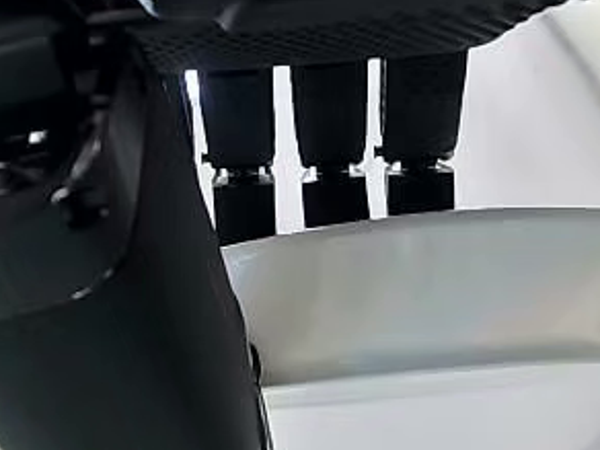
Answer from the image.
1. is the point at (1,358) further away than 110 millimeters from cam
No
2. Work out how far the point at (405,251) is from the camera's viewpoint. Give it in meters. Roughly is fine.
0.11 meters
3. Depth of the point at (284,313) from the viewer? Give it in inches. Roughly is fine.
4 inches
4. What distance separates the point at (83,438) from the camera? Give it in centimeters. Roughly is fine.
7 centimeters
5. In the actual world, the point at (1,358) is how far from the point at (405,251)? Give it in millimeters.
72 millimeters
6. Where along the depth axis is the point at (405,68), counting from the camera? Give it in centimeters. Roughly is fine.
13 centimeters
